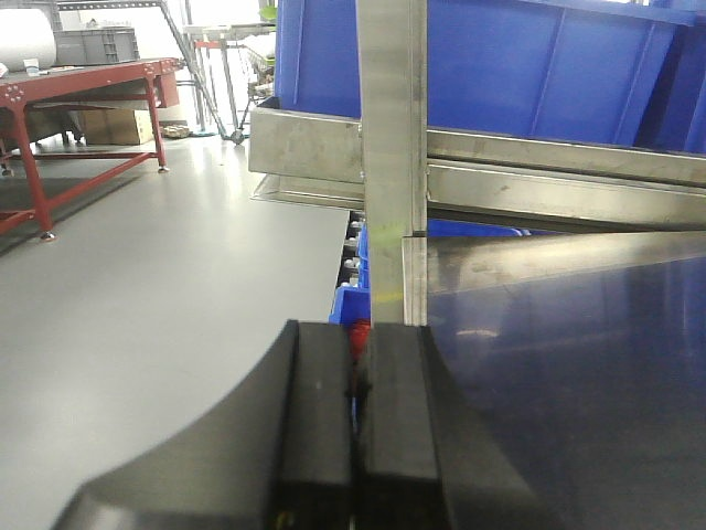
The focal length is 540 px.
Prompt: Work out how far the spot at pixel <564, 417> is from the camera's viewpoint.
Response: Its depth is about 300 millimetres.

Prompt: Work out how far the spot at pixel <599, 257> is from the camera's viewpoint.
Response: Its depth is about 511 millimetres.

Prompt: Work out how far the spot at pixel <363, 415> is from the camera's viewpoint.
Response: Its depth is about 87 millimetres.

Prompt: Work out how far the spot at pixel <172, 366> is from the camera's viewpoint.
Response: Its depth is about 1586 millimetres.

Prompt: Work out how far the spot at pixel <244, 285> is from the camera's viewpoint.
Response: Its depth is about 2057 millimetres.

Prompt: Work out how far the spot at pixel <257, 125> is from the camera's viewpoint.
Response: Its depth is about 594 millimetres.

